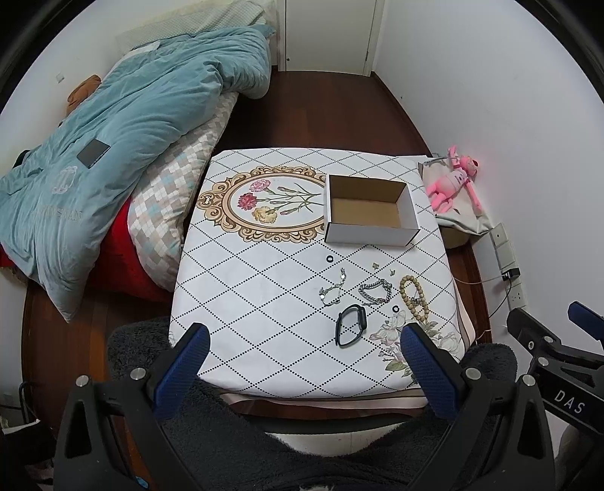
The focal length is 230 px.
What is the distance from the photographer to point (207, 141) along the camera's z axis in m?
0.580

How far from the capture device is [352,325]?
15.25 inches

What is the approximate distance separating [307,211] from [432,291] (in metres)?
0.310

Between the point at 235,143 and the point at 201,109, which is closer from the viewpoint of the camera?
the point at 201,109

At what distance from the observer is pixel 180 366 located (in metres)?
0.076

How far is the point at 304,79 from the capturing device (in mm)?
1656

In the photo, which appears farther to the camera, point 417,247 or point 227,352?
point 417,247

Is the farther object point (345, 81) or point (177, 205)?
point (345, 81)

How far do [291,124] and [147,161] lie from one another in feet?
3.620

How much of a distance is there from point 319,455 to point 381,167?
66.1 cm

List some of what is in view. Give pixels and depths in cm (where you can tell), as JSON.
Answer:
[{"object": "dark fleece garment", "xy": [262, 437], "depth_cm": 27.8}, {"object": "thin silver bracelet", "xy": [334, 289]}, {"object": "teal quilt", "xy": [113, 125]}, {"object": "silver chain bracelet", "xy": [376, 293]}, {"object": "wooden bead bracelet", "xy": [413, 298]}, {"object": "table", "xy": [245, 302], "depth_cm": 39.7}]

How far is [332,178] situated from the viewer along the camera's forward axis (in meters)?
0.448

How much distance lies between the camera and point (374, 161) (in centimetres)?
56.4

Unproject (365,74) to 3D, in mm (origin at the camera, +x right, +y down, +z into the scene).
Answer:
(630, -1859, 1771)

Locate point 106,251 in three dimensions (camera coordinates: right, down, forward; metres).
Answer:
(-0.497, -0.013, 0.424)

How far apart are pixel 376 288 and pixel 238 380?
29.9 cm

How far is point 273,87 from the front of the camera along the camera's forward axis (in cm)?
156.2

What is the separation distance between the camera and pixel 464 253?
929mm
